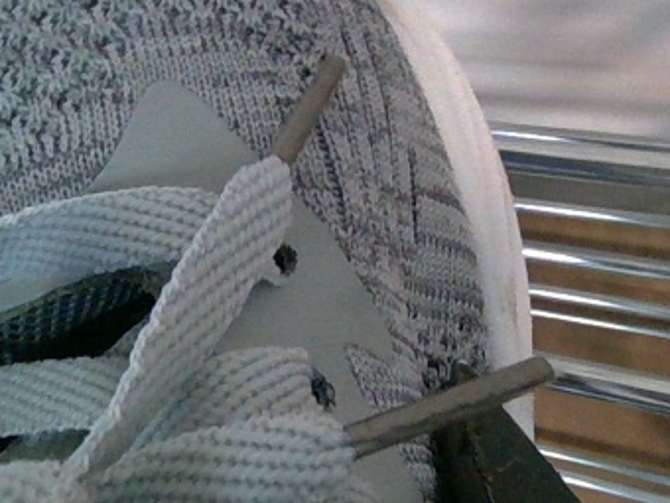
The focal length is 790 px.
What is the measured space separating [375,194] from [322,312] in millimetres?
17

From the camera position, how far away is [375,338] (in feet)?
0.277

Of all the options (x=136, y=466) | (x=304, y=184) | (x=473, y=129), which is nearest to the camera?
(x=136, y=466)

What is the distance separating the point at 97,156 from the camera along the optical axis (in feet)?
0.290

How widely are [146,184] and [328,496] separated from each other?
0.039 m

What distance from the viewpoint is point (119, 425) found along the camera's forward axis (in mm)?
65

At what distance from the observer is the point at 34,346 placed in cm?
8.3

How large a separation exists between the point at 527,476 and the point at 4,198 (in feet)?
0.206

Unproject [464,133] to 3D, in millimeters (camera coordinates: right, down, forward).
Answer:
(19, -17, 114)

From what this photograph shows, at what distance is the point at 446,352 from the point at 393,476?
0.021 meters

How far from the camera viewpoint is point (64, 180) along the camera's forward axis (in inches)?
3.46

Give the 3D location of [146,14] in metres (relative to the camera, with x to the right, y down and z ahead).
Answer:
(-0.023, -0.029, 0.096)

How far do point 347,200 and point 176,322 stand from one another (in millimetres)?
28

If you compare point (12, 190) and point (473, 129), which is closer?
point (12, 190)

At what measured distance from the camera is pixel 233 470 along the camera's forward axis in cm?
6.6

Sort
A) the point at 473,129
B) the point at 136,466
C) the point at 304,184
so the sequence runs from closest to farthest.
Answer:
the point at 136,466 → the point at 304,184 → the point at 473,129

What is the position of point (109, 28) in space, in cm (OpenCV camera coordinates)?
(-2.7, -2.7, 9.5)

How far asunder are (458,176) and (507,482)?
0.149ft

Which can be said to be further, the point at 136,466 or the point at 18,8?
the point at 18,8

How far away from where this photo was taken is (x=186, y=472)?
6.5cm

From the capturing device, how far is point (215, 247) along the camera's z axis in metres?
0.072

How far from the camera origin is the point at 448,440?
3.23 inches
